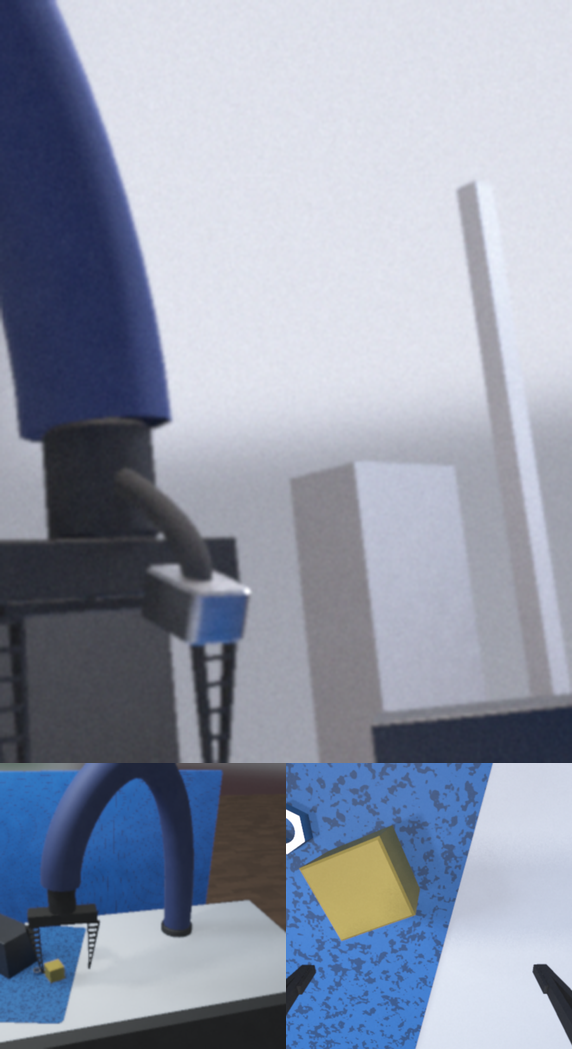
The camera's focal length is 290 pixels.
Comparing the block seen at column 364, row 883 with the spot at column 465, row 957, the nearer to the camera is the block seen at column 364, row 883.
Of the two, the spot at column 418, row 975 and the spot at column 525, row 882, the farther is the spot at column 418, row 975.
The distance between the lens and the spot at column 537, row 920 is 0.159 metres.
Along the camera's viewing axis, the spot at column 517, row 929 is 0.161 metres out.
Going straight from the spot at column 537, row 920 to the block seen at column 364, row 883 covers 0.099 metres.
